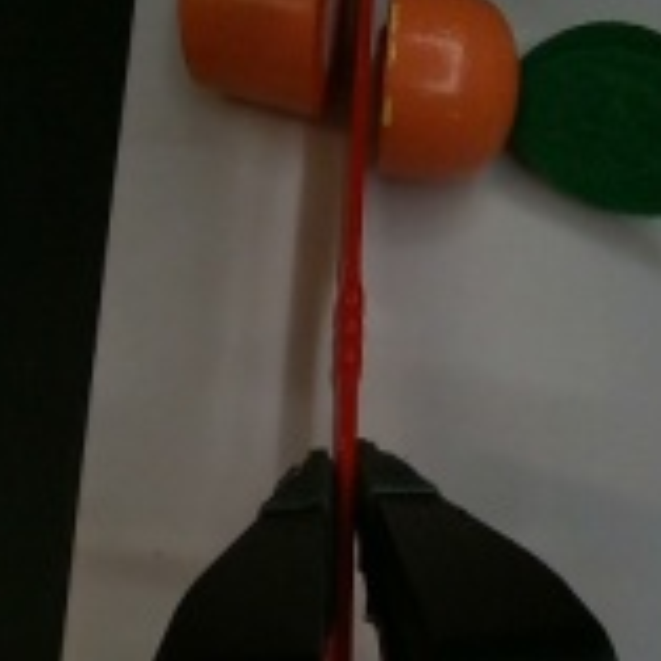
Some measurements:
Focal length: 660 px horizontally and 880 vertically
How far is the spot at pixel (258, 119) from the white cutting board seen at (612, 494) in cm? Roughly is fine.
~13 cm
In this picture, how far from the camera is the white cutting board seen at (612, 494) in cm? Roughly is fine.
~18 cm
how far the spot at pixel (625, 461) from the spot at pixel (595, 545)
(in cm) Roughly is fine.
~2 cm
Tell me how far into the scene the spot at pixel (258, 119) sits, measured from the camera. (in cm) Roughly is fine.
~21 cm
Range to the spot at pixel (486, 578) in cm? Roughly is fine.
~9 cm
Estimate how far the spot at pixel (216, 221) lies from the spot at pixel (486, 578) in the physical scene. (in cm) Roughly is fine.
~14 cm
